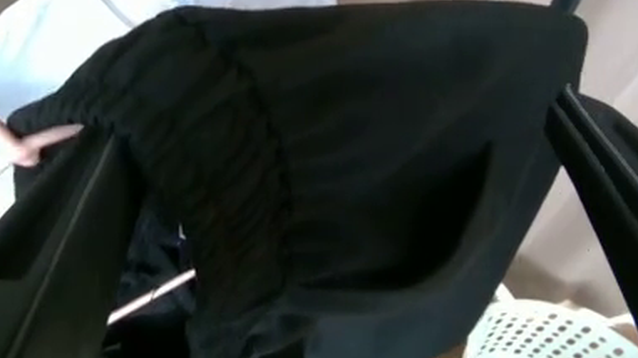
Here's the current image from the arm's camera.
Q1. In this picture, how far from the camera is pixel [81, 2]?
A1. 427 millimeters.

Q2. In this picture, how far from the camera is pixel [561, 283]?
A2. 1308 millimeters.

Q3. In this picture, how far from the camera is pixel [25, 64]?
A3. 438 millimeters.

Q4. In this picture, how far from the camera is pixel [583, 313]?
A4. 1121 millimeters.

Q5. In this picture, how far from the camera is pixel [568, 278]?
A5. 1277 millimeters.

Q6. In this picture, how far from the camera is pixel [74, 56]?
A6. 455 millimeters.

